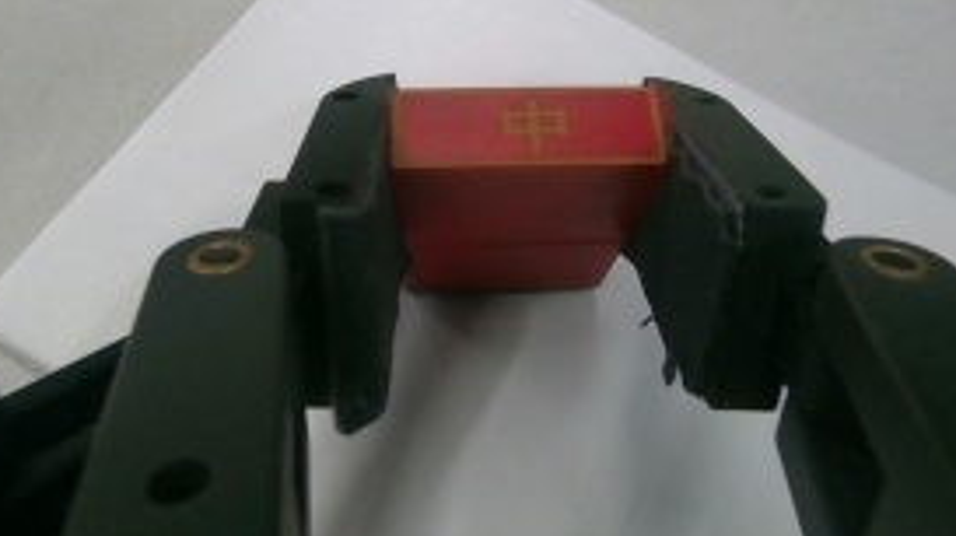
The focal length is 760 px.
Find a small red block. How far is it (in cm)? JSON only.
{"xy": [520, 173], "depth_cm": 8.1}
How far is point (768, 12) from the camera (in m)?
0.154
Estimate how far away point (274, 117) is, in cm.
13.3
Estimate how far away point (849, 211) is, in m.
0.137
